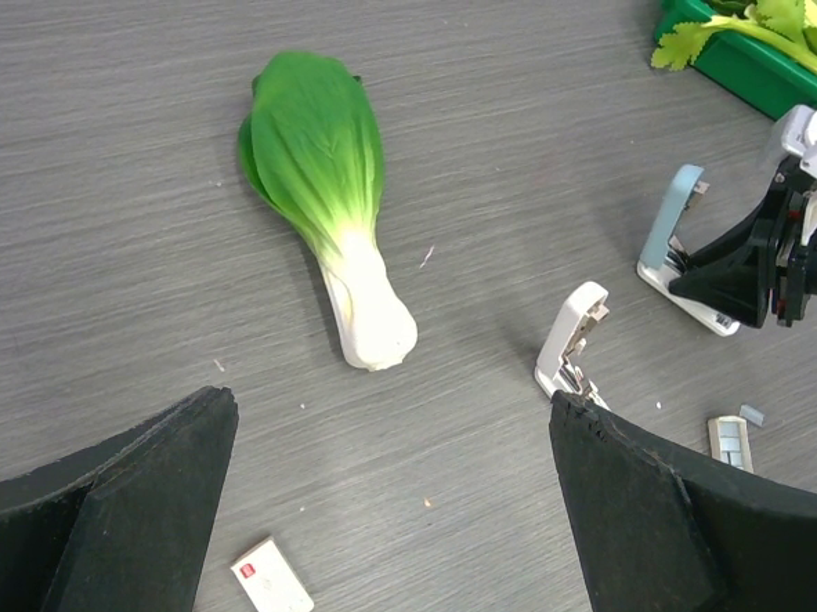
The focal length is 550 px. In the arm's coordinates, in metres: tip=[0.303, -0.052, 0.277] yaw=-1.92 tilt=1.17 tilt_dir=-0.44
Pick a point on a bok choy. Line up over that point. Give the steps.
Bok choy: at (311, 151)
Where the gripper would land: (319, 456)
Gap right in the image ≈ -0.019 m
Gap up in the image ≈ 0.205 m
Image right, in the arm's axes = (cos(yaw), sin(yaw)) = (cos(-1.92), sin(-1.92)) = (-0.342, -0.940)
Image up, in the arm's axes = (-sin(yaw), cos(yaw)) = (0.940, -0.342)
Move = gap right × image right + gap up × image up = -0.019 × (-0.342, -0.940) + 0.205 × (0.940, -0.342) = (0.199, -0.052) m
Goal = tip + move = (0.303, -0.052) + (0.199, -0.052) = (0.502, -0.104) m
Distance to move = √(0.199² + (-0.052)²) = 0.206 m
Lined up already (within 0.02 m)? 0.206 ≥ 0.02, so no
